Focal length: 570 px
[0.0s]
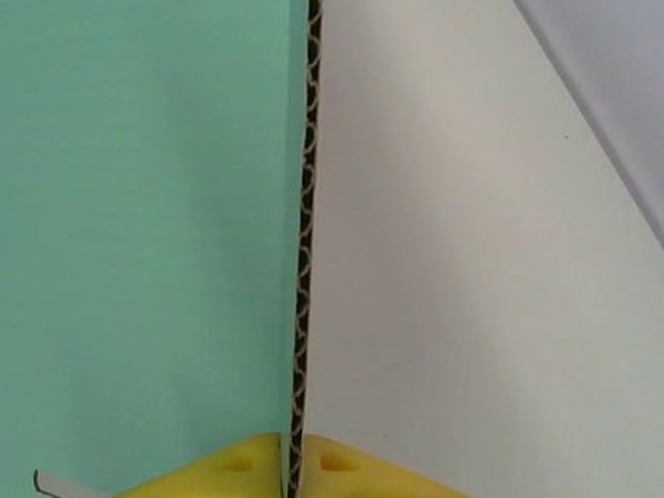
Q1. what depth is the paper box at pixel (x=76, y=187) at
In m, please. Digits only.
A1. 0.130

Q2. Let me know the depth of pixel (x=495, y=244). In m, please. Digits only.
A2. 0.367

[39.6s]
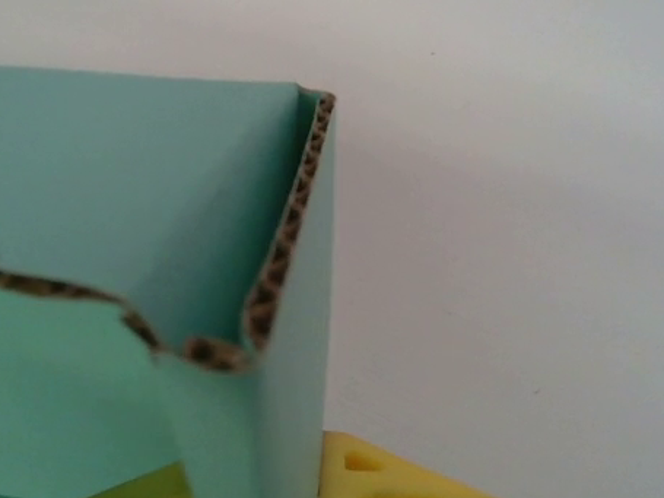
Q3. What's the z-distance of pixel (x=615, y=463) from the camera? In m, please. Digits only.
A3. 0.217

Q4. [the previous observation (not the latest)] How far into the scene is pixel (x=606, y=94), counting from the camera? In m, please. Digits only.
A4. 0.496

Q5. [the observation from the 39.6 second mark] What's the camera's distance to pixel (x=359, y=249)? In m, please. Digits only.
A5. 0.252

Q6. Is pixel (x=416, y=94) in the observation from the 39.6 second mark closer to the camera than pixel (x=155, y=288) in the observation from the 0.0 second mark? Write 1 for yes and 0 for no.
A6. 0

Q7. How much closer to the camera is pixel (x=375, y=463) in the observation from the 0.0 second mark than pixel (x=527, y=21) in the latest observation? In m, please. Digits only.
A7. 0.242

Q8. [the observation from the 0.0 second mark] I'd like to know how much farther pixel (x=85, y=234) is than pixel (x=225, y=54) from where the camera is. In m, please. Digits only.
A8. 0.026

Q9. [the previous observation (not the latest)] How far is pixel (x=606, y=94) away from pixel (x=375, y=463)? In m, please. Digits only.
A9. 0.498

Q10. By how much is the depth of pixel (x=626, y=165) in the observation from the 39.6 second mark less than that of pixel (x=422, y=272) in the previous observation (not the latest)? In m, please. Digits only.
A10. 0.051

